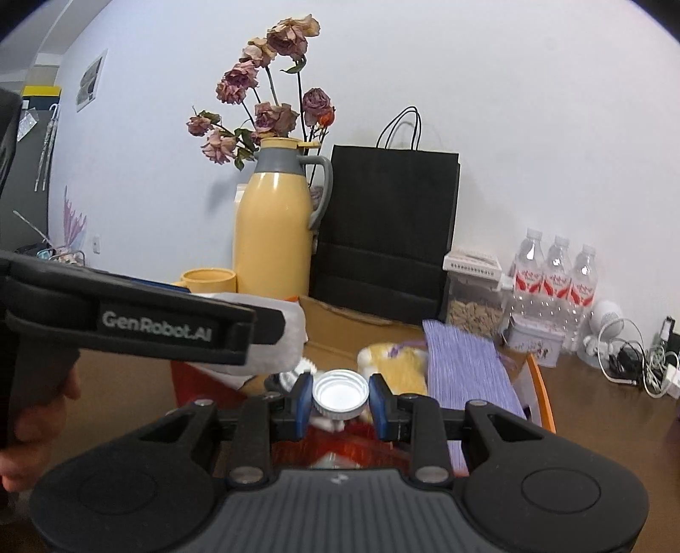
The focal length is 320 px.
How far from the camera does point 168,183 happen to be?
3.003 feet

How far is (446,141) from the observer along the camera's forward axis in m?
0.566

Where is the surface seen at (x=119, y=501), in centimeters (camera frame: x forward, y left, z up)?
(3.9, 4.1, -3.6)

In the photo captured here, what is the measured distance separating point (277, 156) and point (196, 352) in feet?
1.515

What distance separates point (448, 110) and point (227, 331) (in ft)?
2.165

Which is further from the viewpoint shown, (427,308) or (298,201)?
(427,308)

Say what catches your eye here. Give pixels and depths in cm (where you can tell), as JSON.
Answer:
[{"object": "white lid", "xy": [340, 393], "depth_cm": 12.1}, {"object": "yellow plush toy", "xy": [397, 368], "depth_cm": 24.9}, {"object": "wipes box", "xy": [284, 340]}, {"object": "purple cloth", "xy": [467, 370], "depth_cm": 25.7}]

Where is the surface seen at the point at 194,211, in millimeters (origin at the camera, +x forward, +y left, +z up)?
(890, 460, 301)

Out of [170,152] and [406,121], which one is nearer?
[406,121]

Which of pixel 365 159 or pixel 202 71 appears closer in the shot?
pixel 365 159

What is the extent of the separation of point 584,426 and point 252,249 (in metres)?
0.565

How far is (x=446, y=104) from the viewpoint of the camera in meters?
0.540

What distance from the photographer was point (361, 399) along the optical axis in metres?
0.119

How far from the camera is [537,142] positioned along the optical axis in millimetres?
484

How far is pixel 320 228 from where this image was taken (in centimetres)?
62.1

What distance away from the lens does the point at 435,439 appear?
0.230ft

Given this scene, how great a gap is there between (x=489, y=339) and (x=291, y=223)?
388 millimetres

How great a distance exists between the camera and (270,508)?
0.150 ft
